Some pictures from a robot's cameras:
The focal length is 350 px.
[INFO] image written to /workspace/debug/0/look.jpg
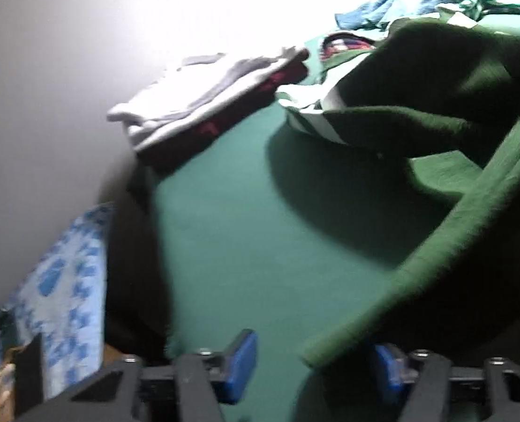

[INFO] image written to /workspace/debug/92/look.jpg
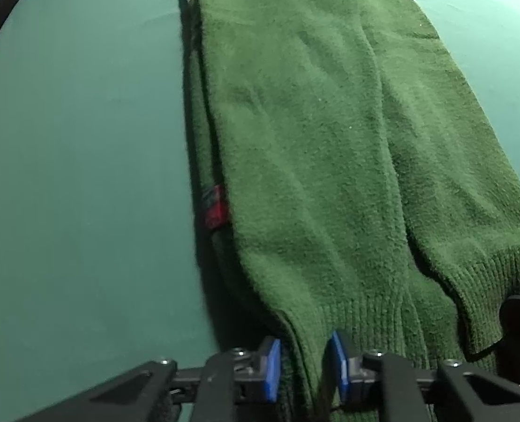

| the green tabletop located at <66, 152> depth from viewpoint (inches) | 8.4 |
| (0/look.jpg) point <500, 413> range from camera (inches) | 2.0 |
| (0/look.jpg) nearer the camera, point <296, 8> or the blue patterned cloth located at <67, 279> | blue patterned cloth located at <67, 279> |
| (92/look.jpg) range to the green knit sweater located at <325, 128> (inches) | 7.8 |
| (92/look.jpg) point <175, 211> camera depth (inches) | 7.7 |
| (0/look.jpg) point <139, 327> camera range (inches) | 22.1 |
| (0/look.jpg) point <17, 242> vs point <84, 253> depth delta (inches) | 5.4 |
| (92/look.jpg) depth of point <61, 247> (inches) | 7.4 |
